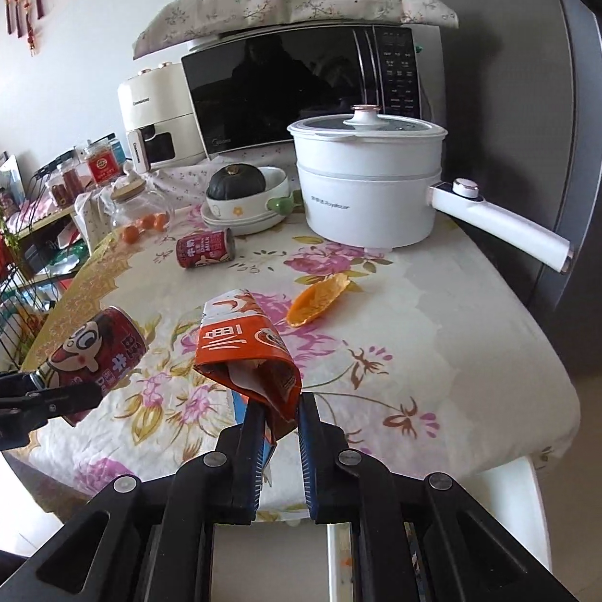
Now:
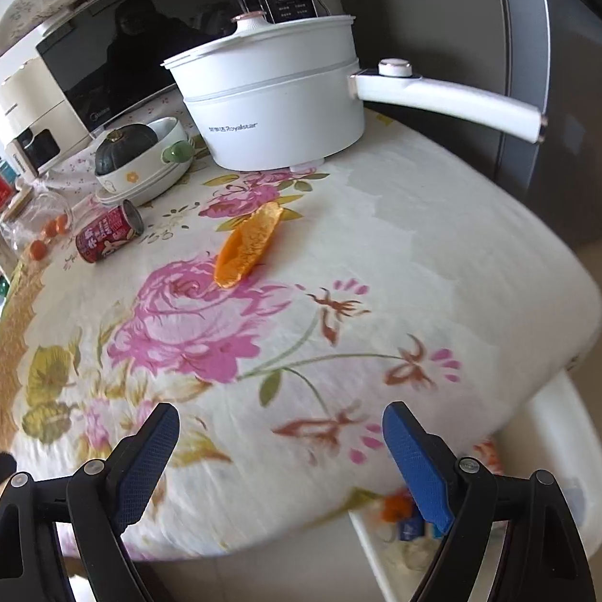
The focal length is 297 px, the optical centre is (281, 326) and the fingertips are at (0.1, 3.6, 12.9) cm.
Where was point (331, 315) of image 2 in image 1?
[360, 368]
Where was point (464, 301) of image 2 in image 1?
[460, 386]
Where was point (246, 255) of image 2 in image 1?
[313, 307]
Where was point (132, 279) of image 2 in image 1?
[217, 293]
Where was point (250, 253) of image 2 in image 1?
[316, 307]
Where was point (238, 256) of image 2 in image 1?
[307, 306]
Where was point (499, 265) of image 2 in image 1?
[498, 367]
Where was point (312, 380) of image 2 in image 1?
[333, 407]
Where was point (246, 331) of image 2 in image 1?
[298, 361]
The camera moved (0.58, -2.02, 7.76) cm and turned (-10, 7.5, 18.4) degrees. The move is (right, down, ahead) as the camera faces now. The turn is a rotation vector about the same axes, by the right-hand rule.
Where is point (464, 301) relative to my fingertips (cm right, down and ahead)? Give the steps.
In image 1: (460, 386)
Lens distortion: too large to triangulate
Depth by eye ≈ 18.3 cm
Right of the camera ≈ 13.1 cm
Down from the camera ≈ -1.8 cm
From the fingertips = (right, down, depth) - fingertips = (13.1, -1.8, 18.3) - (0.1, 3.6, 12.9) = (13.0, -5.4, 5.4) cm
If I closed now, would that point be between the fingertips? no
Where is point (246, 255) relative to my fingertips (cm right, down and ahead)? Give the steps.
In image 1: (313, 307)
Lens distortion: too large to triangulate
Depth by eye ≈ 23.5 cm
Right of the camera ≈ -2.9 cm
Down from the camera ≈ -5.8 cm
From the fingertips = (right, down, depth) - fingertips = (-2.9, -5.8, 23.5) - (0.1, 3.6, 12.9) = (-3.0, -9.4, 10.6) cm
If I closed now, would that point be between the fingertips? no
